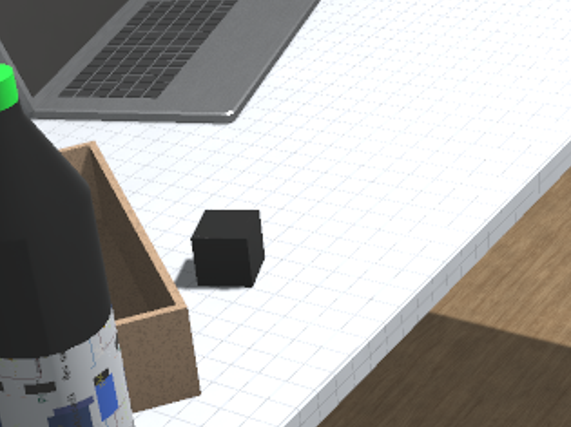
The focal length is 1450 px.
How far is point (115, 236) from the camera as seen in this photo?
1.219 metres

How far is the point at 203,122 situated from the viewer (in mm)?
1426

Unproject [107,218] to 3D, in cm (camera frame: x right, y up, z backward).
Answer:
(-15.2, -0.3, -123.6)

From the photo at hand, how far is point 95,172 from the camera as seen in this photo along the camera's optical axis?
48.94 inches

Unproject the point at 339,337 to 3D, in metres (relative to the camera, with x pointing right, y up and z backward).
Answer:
(0.040, -0.091, -1.075)

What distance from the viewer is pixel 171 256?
120.6 centimetres

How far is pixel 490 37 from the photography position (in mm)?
1536

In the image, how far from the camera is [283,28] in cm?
159.2

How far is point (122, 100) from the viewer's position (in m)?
1.471

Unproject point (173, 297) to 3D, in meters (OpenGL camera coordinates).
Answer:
(-0.078, -0.058, -1.003)

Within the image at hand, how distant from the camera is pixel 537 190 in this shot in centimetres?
127.9

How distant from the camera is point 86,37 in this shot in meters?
1.600
